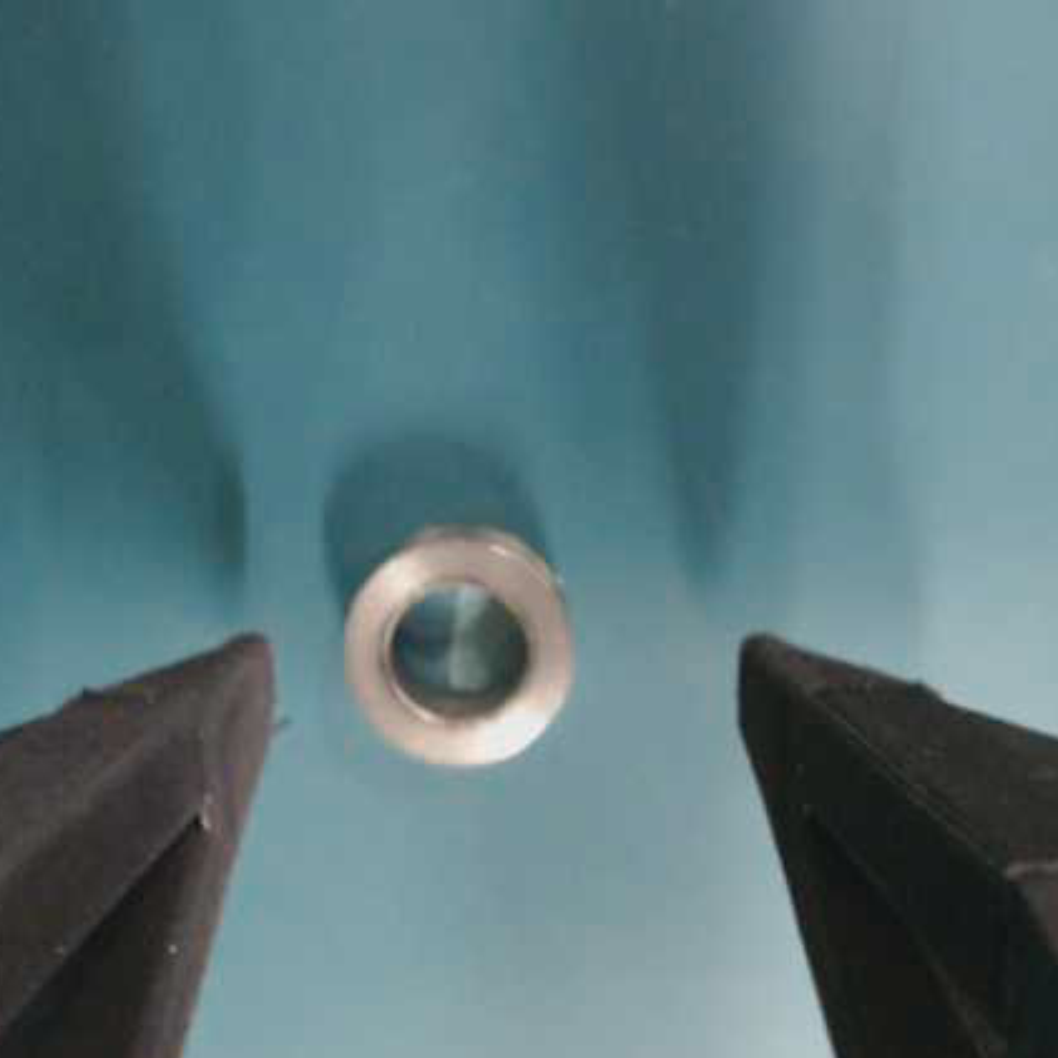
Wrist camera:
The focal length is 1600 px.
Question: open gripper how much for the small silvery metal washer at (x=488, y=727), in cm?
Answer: 2.2

